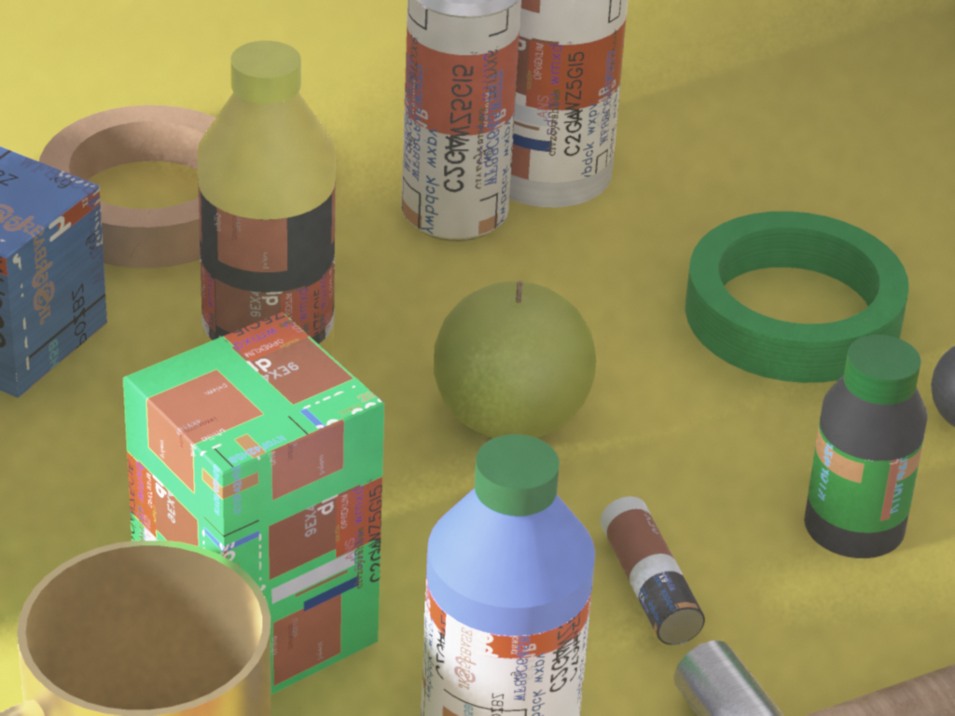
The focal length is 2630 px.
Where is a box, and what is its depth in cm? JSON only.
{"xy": [268, 481], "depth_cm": 96.8}
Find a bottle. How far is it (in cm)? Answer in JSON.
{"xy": [507, 592], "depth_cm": 94.3}
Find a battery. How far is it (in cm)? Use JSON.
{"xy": [652, 571], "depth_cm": 107.6}
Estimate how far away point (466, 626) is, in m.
0.955
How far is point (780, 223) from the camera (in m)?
1.267
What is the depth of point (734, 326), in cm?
120.4
